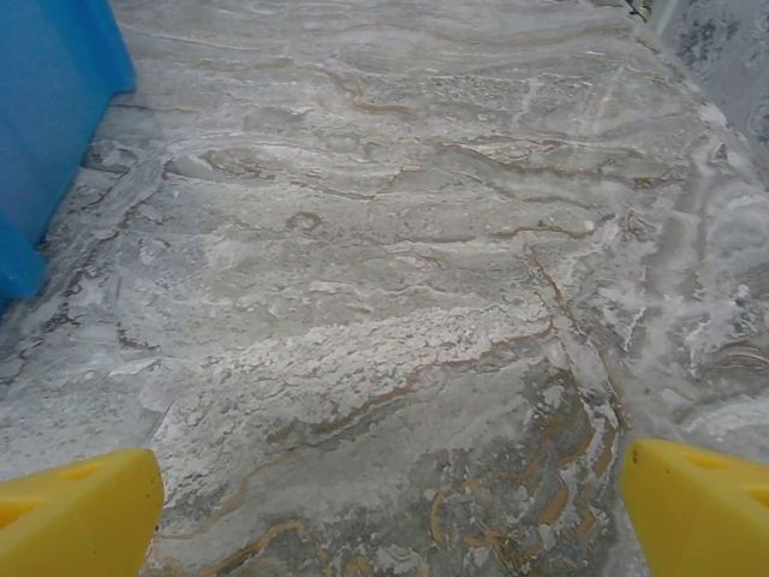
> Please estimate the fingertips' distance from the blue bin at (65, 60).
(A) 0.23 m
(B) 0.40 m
(A)
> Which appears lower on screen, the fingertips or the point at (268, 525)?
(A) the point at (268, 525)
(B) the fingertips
(A)
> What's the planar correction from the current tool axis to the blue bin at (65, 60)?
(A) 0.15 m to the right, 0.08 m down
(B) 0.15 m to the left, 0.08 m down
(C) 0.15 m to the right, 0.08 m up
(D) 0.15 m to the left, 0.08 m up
(D)
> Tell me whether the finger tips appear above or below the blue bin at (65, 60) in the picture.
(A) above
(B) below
(B)
